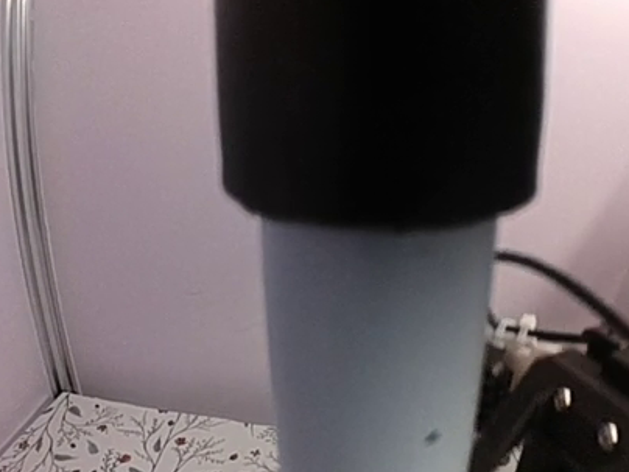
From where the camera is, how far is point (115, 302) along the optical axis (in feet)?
2.250

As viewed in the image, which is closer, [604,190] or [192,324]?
[604,190]

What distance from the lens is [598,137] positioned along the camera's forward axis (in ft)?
1.728

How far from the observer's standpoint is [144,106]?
0.602m

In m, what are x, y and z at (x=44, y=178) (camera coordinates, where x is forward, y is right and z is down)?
(0.654, -0.364, -0.082)

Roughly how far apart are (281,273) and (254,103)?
15mm

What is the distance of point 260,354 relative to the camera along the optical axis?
2.187 ft

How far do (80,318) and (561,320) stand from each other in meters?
0.648

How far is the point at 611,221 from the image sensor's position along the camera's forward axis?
54.9cm

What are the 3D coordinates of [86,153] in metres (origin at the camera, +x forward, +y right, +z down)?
(0.632, -0.290, -0.108)

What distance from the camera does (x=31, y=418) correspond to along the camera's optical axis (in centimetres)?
63.2

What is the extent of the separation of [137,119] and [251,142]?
0.615m

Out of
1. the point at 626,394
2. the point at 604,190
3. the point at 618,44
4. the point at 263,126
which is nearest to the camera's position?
the point at 263,126

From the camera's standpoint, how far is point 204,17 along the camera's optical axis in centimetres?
56.2

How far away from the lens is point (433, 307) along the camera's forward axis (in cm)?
4.4

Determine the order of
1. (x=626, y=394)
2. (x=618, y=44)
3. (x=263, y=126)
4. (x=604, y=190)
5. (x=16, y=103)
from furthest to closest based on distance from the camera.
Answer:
(x=16, y=103) > (x=604, y=190) > (x=618, y=44) > (x=626, y=394) > (x=263, y=126)

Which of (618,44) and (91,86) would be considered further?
(91,86)

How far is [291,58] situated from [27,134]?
704 millimetres

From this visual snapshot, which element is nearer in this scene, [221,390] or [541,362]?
[541,362]

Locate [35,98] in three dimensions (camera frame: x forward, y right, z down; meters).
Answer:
(0.624, -0.369, -0.185)

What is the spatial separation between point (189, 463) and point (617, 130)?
62.2cm

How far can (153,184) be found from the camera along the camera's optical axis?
62.7 cm

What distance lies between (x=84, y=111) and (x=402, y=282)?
2.182 ft
